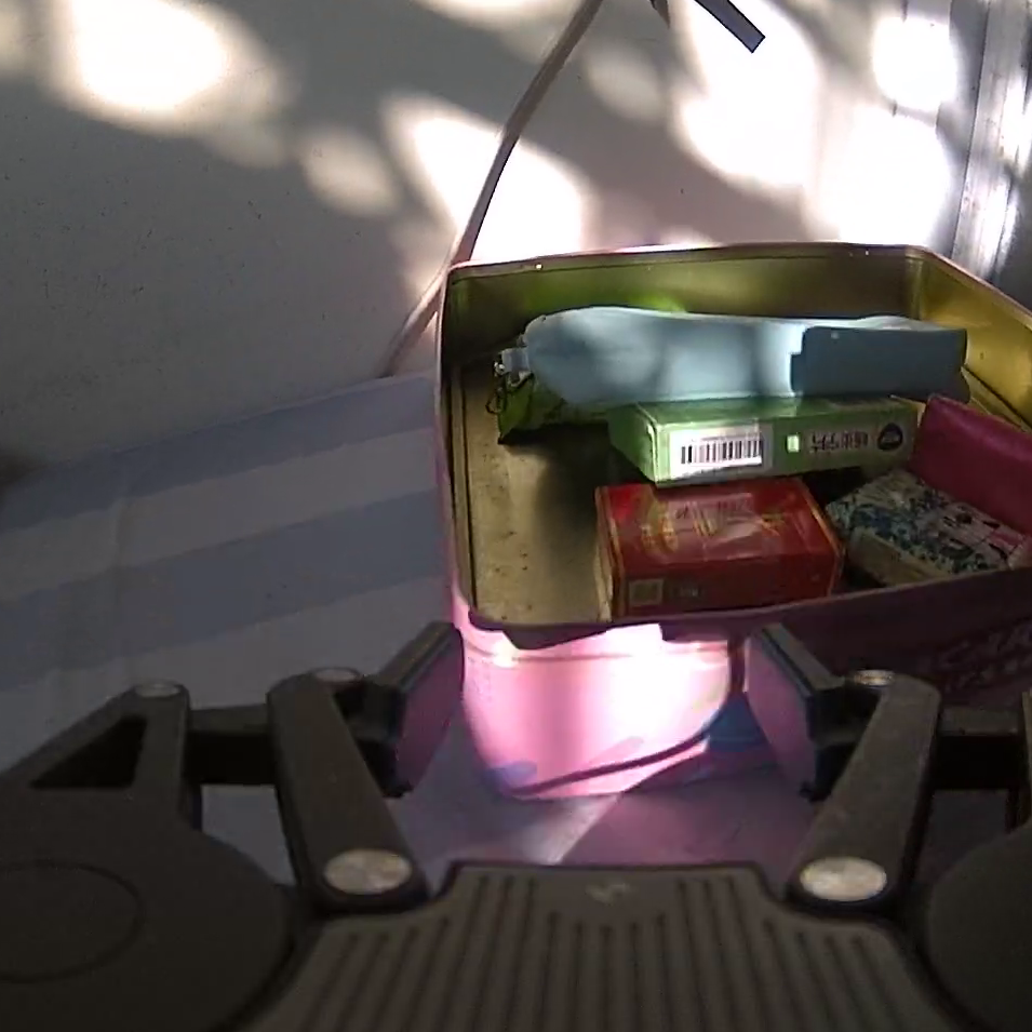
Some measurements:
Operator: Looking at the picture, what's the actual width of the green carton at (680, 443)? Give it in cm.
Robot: 3 cm
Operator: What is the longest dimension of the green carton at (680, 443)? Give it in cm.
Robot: 13 cm
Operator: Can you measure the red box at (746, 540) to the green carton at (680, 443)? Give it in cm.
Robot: 5 cm
